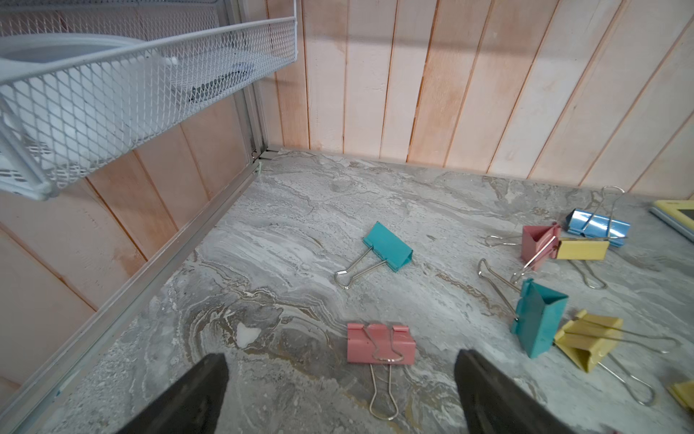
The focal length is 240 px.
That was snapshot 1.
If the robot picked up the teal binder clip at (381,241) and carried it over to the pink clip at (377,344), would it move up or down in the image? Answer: down
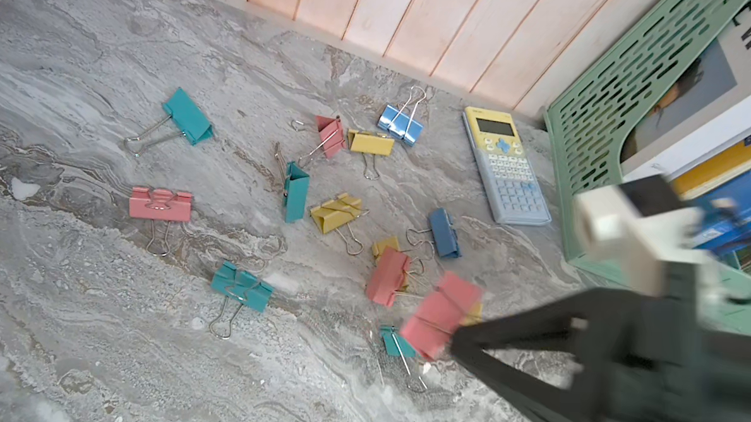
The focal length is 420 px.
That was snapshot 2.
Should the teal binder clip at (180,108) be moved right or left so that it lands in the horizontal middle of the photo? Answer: right
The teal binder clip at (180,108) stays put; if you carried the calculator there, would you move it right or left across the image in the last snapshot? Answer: left
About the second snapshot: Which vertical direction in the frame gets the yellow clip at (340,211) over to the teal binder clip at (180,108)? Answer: up
